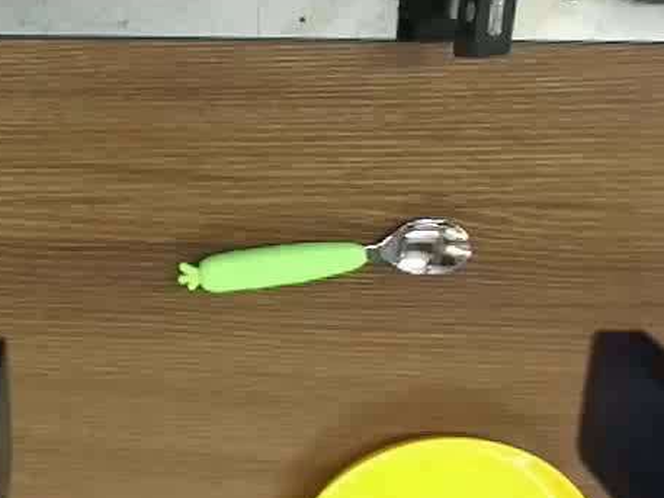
**Which of the spot at pixel (616, 48) and the spot at pixel (624, 5) is at the greater distance from the camera? Answer in JSON.**
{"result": "spot at pixel (624, 5)"}

**How much distance separates the camera from the spot at pixel (560, 92)? In cm, please. Roughly is fine. Answer in JSON.**
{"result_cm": 57}

**Along the viewing direction, how far away is the spot at pixel (355, 157)? In cm, please. Roughly is fine. Answer in JSON.**
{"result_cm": 56}

**How far off is the spot at pixel (342, 360) from whoever took this picture? In cm, please. Roughly is fine. Answer in JSON.**
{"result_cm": 60}

